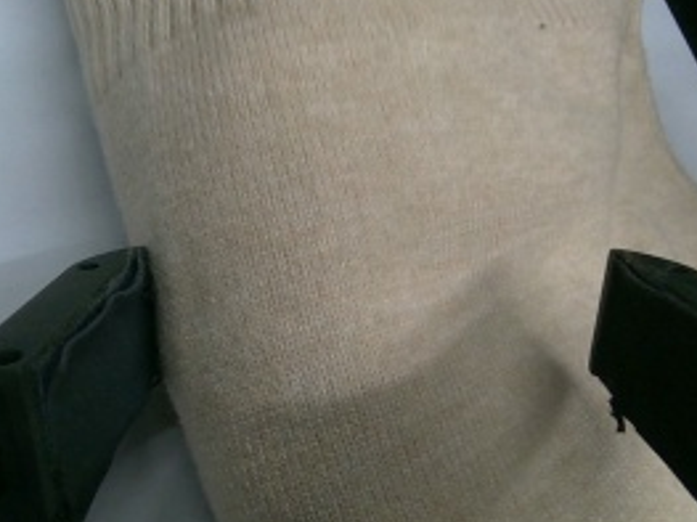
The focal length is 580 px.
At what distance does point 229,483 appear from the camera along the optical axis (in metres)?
0.083

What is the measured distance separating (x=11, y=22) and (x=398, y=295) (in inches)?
3.98

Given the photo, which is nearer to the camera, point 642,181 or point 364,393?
point 364,393

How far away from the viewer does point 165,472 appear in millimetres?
108

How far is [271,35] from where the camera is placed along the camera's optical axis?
90 millimetres

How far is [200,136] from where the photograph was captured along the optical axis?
0.288 feet

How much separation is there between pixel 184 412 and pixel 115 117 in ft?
0.161

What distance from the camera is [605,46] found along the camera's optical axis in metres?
0.144

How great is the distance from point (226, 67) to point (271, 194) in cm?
2.1

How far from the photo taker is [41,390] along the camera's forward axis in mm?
62

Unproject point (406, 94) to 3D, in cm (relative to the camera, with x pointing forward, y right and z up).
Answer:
(9.6, 1.0, 2.8)

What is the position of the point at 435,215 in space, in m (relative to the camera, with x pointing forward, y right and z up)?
(0.087, 0.013, 0.007)

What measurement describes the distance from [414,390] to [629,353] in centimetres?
3.3

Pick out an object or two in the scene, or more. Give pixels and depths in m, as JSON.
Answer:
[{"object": "sweater", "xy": [375, 162], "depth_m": 0.090}]

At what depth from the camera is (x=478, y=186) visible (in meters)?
0.093

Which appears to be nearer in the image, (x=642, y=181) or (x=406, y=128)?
(x=406, y=128)

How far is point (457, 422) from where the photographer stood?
0.291ft
